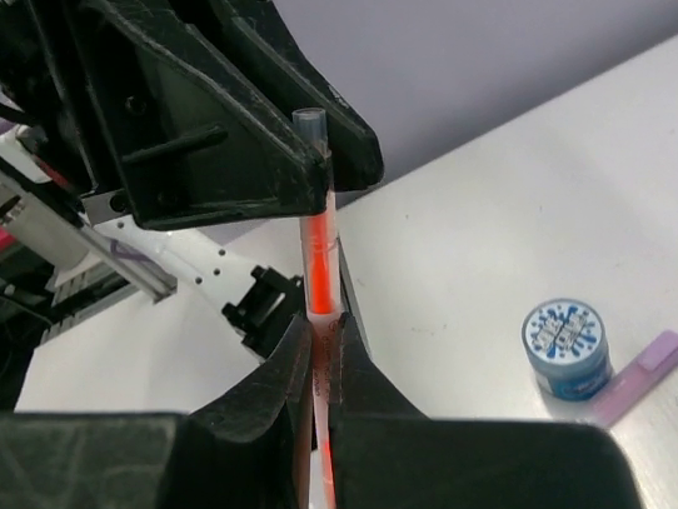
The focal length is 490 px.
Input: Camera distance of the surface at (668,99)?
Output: 23 inches
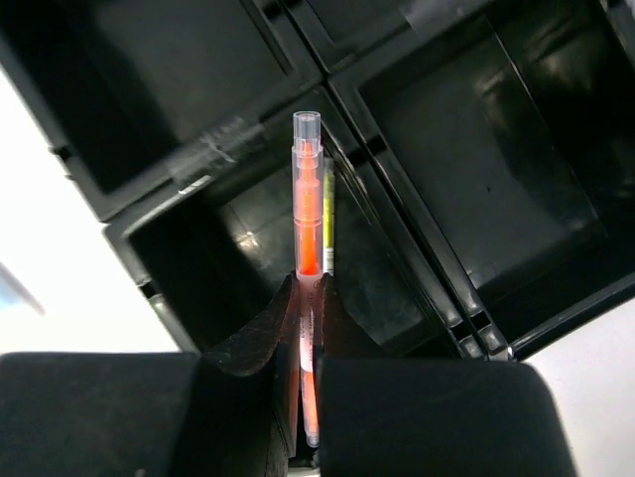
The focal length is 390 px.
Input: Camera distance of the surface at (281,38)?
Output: 6 inches
